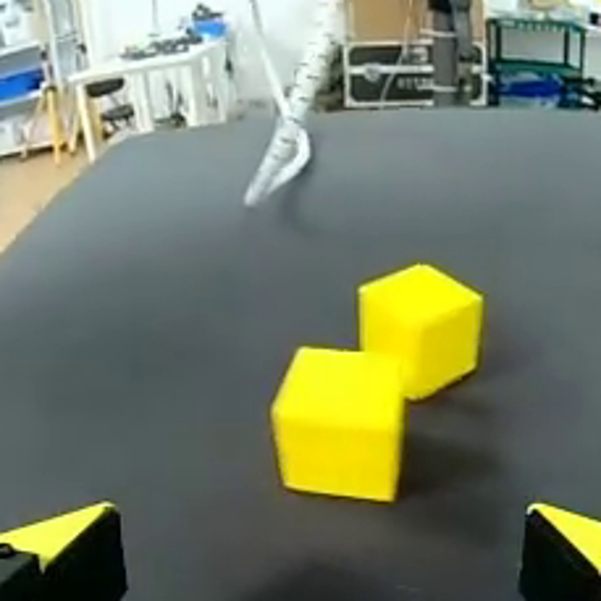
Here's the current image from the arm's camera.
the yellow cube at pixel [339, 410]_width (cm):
3.3
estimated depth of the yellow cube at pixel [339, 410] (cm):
13.7
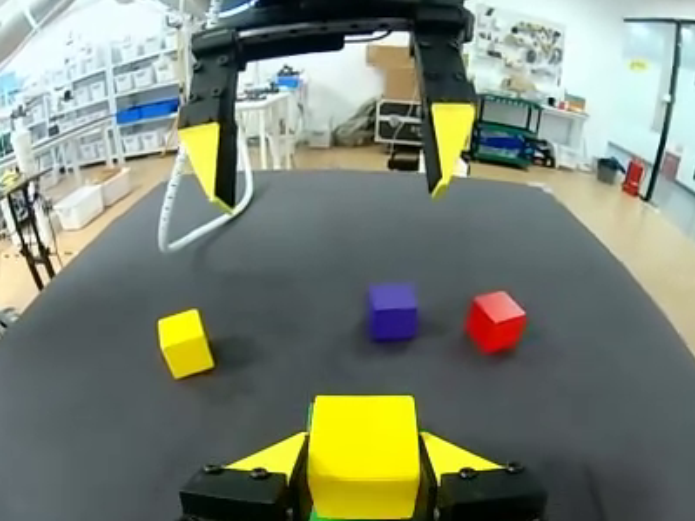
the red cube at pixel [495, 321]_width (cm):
4.3
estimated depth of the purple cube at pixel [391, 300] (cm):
25.3
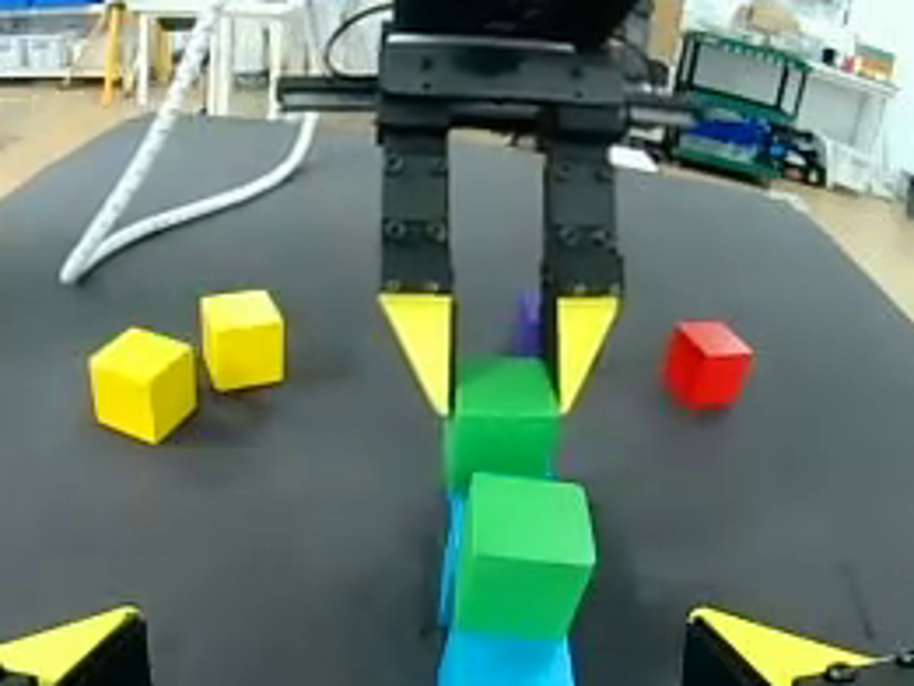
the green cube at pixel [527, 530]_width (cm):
3.1
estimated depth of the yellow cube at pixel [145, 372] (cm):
25.8
